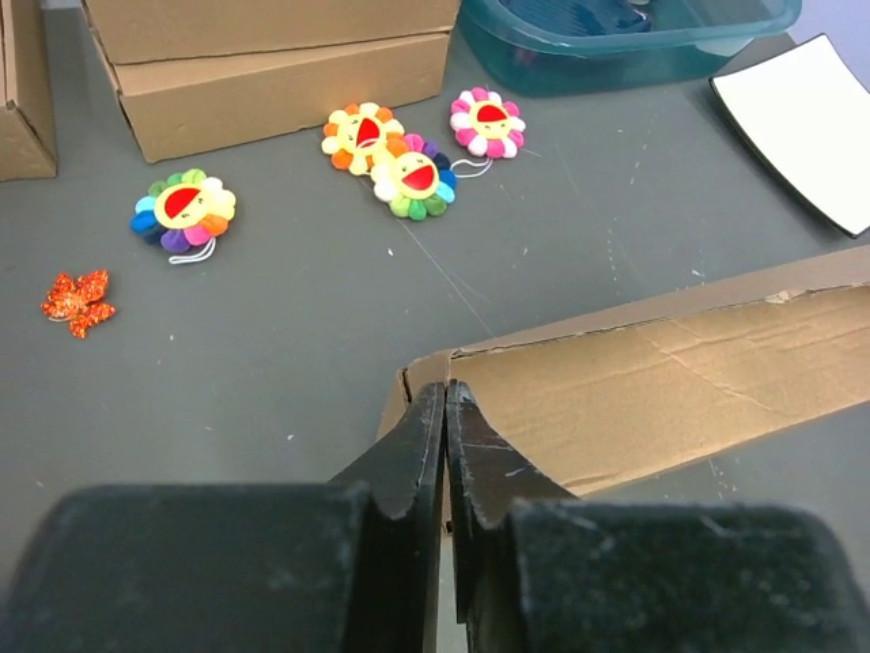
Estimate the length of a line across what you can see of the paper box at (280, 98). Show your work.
Actual span: about 25.7 cm
Endpoints: (124, 112), (441, 85)
Span in pixels = sqrt((441 - 124)^2 + (112 - 85)^2) = 318 px
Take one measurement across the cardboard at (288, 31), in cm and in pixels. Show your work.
Actual span: about 24.6 cm
Endpoints: (99, 31), (442, 31)
Span in pixels = 442 - 99 = 343 px
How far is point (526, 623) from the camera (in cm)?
3.1
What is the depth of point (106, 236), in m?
0.378
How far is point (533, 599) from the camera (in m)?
0.030
